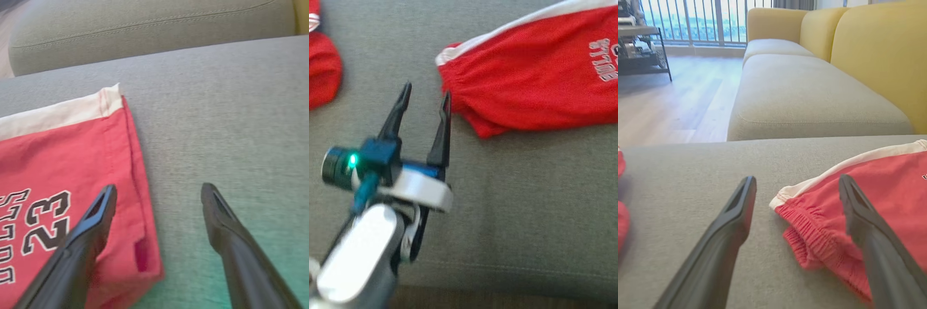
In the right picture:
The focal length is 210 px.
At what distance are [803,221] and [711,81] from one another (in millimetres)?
2289

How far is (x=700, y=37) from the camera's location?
3.58 metres

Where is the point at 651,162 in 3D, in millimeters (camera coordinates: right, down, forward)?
(-181, 12, 335)

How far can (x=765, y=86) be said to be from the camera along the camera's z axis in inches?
29.67

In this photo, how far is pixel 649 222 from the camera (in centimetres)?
23.0

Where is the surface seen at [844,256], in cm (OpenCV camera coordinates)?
(5.5, 7.9, 15.2)

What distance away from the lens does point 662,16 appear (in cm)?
342.6

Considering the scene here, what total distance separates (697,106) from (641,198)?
4.775ft

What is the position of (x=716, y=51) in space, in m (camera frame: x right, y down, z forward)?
(-0.899, -1.657, 3.545)

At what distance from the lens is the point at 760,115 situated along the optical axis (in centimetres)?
58.5

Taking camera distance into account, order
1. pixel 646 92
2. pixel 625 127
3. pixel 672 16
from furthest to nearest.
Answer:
1. pixel 672 16
2. pixel 646 92
3. pixel 625 127

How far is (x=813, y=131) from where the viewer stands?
1.881 ft

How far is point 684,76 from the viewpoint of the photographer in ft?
7.72

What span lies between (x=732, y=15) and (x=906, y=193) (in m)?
3.99

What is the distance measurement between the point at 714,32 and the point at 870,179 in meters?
4.02

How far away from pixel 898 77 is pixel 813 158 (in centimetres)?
63.6

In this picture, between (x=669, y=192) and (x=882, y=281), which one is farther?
(x=669, y=192)

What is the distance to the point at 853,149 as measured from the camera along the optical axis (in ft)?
1.16

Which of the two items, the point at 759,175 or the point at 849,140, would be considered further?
the point at 849,140

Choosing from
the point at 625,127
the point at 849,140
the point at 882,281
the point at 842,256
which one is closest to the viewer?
the point at 882,281

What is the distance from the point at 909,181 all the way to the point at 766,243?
0.20 metres

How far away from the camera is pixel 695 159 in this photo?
339mm

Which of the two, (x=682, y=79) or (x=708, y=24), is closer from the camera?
(x=682, y=79)
